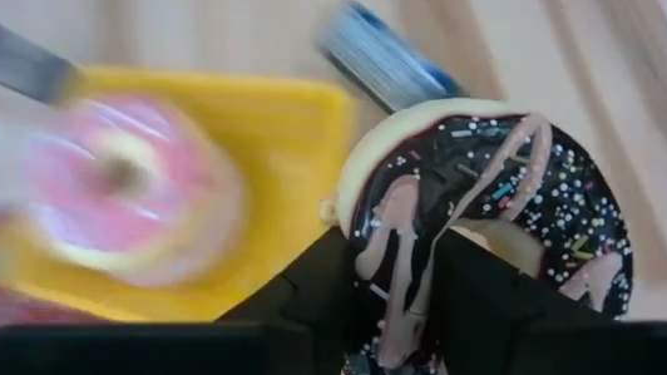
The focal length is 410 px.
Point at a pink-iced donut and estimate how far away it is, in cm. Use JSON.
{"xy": [137, 190], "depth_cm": 18.0}
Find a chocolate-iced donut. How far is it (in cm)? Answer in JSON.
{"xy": [468, 162], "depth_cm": 8.8}
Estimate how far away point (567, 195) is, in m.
0.093
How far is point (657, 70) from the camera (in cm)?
19.9
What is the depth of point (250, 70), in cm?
26.1
